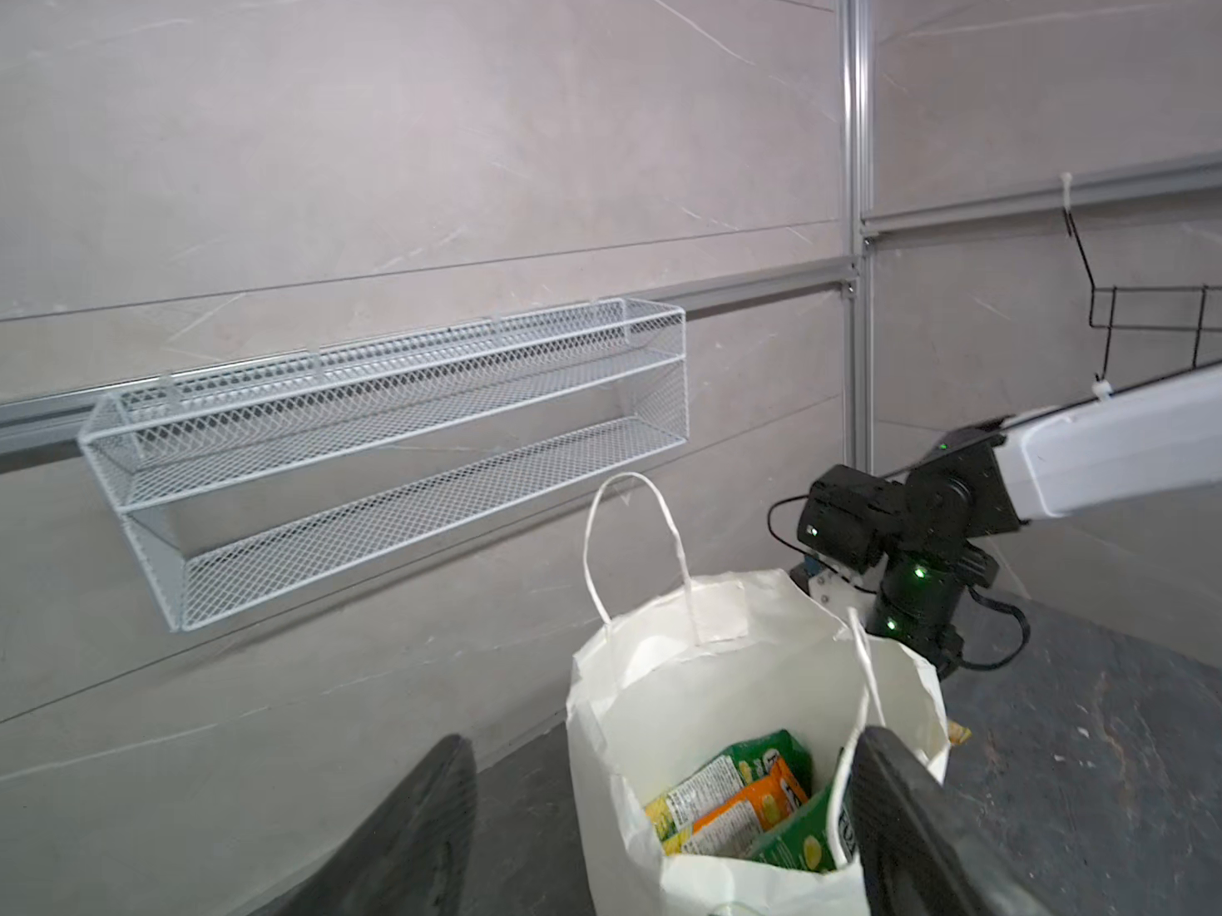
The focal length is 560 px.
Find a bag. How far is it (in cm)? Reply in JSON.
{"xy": [729, 661], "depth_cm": 40.9}
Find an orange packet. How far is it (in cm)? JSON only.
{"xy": [729, 828], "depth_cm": 38.9}
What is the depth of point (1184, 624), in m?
0.662
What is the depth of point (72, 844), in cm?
43.4
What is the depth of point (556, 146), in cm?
56.5
